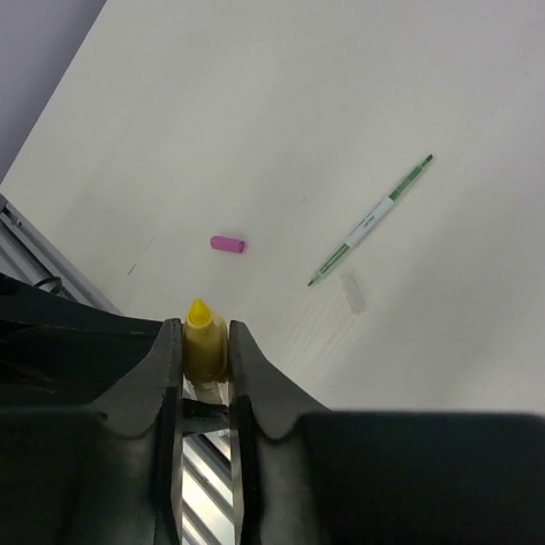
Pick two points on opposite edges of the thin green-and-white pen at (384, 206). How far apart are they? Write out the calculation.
Real size ≈ 13.9 cm
Opposite edges: (308, 286), (432, 156)
Size in pixels = √((432 − 308)² + (286 − 156)²) = 180 px
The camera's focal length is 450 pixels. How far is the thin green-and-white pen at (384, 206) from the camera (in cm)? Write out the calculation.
Distance from the camera = focal length × real size / size in pixels = 450 × 13.9 / 180 = 34.8 cm
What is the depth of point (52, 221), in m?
0.55
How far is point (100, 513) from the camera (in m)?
0.05
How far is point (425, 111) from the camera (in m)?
0.36
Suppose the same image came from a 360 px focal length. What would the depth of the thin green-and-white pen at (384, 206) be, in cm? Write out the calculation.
Distance from the camera = focal length × real size / size in pixels = 360 × 13.9 / 180 = 27.8 cm
